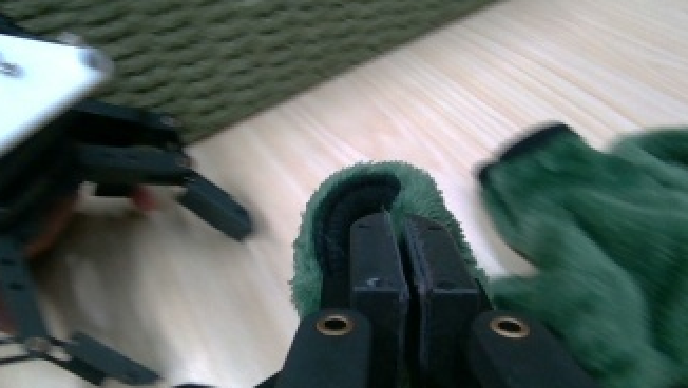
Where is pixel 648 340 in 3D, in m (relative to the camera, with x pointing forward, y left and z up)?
(0.159, -0.109, -0.053)

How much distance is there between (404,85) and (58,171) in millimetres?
210

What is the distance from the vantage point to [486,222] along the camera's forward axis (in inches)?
9.20

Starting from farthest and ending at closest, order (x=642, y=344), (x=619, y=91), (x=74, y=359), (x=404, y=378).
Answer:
(x=619, y=91)
(x=74, y=359)
(x=642, y=344)
(x=404, y=378)

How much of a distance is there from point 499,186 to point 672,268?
0.08m

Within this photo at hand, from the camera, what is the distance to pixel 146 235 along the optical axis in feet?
0.86

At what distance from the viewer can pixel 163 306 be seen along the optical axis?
0.23 meters

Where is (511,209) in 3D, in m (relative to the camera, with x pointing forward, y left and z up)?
(0.211, -0.078, -0.007)

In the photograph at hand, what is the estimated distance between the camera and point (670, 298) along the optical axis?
16.2 centimetres

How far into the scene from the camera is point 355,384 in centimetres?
5.7

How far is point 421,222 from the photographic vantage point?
0.326 feet

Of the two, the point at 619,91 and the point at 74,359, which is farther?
the point at 619,91

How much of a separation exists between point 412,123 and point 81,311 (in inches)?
8.46

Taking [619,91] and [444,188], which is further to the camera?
[619,91]

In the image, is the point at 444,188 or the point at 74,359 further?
the point at 444,188

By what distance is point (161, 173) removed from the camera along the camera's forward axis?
22.0cm

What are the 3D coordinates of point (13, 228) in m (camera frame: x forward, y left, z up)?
(0.181, 0.131, -0.014)

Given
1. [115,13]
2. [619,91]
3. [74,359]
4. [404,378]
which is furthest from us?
[619,91]

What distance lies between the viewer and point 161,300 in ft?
0.76

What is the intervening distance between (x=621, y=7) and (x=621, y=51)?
2.13 inches

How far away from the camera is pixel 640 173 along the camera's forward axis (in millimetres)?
201

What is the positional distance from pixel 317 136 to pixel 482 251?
12.8cm

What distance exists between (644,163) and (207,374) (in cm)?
22.0
